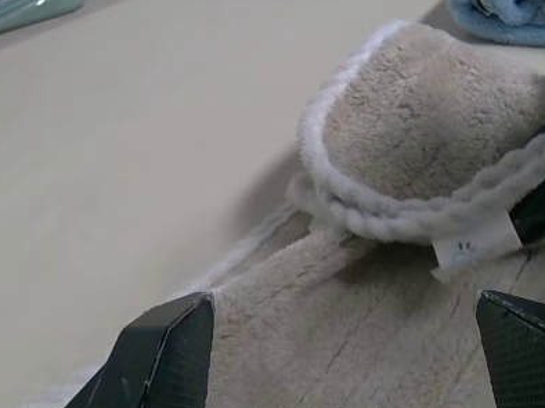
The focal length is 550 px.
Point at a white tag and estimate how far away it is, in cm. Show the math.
Pixel: (493, 237)
Endpoints: (438, 258), (514, 228)
Apparent span = sqrt((514 - 438)**2 + (258 - 228)**2) = 82 px
True span ~ 2.4 cm
Distance = focal length * true span / apparent span = 550 * 2.4 / 82 = 16.1 cm
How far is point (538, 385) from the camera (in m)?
0.079
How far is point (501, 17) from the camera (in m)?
0.339
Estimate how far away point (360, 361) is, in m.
0.158
